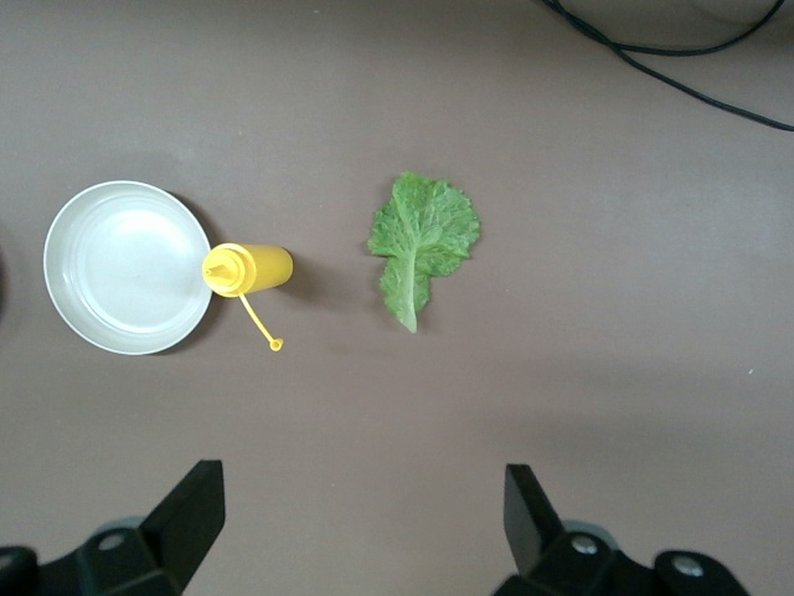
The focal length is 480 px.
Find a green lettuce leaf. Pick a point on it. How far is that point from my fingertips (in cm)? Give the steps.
Where the fingertips would meet: at (368, 474), depth: about 16.4 cm
Green lettuce leaf: at (426, 230), depth: about 53.4 cm
Forward = object depth - fingertip depth = 53.4 - 16.4 = 37.0 cm
Right of the fingertips: about 3.9 cm
Down from the fingertips: about -13.7 cm
Total distance = sqrt(forward^2 + right^2 + down^2) = sqrt(37.0^2 + 3.9^2 + (-13.7)^2) = 39.6 cm
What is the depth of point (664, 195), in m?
0.537
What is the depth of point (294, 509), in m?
0.595
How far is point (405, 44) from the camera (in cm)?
53.0
